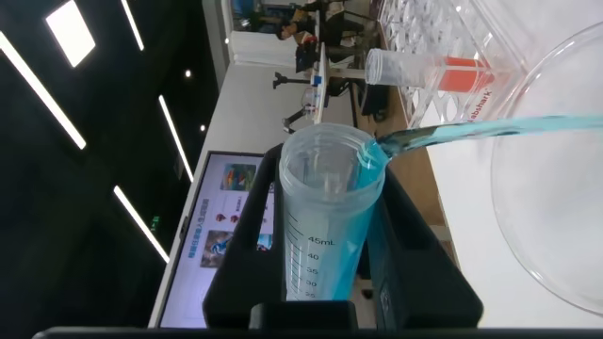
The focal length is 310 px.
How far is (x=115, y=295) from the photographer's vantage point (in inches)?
161.00

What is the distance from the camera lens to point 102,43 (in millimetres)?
3859

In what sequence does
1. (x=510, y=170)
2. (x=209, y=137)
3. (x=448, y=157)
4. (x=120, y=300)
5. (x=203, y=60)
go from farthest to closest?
(x=203, y=60), (x=120, y=300), (x=209, y=137), (x=448, y=157), (x=510, y=170)

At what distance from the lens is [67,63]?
3492 mm

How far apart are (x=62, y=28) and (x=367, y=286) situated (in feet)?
13.87

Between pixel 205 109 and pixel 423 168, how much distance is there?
4607 millimetres

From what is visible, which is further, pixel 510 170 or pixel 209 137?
pixel 209 137

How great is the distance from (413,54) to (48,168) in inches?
164.80

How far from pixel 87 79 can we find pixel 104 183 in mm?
1308

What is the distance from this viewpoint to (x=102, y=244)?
391.6 cm

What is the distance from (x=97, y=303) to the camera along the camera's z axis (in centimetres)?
387.1

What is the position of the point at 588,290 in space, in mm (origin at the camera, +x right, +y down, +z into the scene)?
(180, 75, 186)

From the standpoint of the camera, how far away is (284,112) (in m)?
4.15

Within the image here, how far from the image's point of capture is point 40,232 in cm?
327.7

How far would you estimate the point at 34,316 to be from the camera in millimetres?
3246

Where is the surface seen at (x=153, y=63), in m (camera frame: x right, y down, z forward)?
(-2.169, -1.591, 4.586)

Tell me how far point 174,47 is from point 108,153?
2.08m

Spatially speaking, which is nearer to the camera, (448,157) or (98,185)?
(448,157)

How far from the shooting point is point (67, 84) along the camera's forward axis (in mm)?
3500

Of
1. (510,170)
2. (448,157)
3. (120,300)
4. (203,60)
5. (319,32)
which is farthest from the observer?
(203,60)

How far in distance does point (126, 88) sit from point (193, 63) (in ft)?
4.91

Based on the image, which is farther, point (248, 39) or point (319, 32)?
point (248, 39)

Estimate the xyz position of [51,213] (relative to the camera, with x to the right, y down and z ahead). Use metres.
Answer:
(-2.747, 0.504, 3.378)
